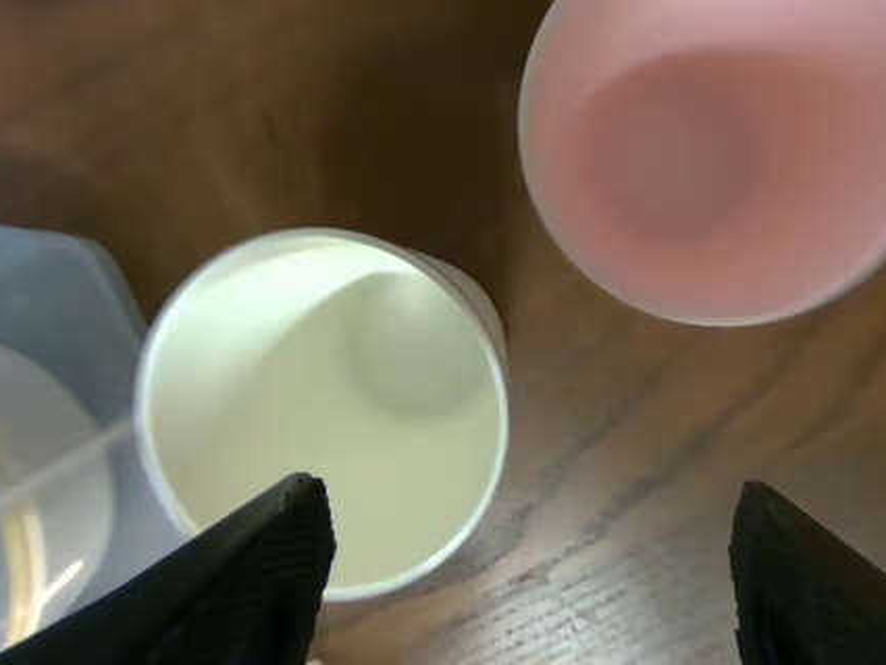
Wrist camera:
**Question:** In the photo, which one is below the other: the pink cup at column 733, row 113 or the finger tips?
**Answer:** the finger tips

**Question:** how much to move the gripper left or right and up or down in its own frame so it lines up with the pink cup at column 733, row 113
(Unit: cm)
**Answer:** right: 6.2 centimetres, then up: 3.5 centimetres

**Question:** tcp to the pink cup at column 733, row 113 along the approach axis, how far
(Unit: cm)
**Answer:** 13.3 centimetres

